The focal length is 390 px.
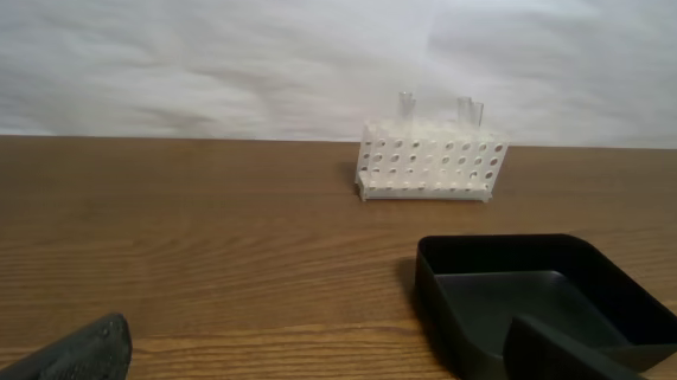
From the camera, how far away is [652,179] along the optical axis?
68.1cm

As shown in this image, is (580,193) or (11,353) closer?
(11,353)

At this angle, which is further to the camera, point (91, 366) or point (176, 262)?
point (176, 262)

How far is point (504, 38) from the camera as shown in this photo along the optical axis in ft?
2.059

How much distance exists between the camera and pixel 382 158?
0.493m

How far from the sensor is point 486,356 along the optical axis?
0.267 meters

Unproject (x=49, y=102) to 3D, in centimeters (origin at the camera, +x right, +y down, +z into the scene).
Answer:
(-41.8, -12.7, 52.8)

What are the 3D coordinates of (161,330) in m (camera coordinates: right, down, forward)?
(-0.140, 0.112, 0.294)

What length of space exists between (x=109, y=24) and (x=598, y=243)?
2.249 feet

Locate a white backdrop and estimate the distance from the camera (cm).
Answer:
(180, 53), 53.5 cm

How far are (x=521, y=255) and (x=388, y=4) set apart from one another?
38.9 centimetres

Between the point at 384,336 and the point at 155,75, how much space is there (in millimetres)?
474

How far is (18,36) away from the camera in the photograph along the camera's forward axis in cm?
48.0

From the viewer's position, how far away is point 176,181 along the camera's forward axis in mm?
486

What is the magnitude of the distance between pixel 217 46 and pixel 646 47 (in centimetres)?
71.6

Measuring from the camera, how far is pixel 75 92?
530 millimetres

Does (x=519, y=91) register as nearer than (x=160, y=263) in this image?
No

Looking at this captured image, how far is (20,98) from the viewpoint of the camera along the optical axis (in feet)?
1.701
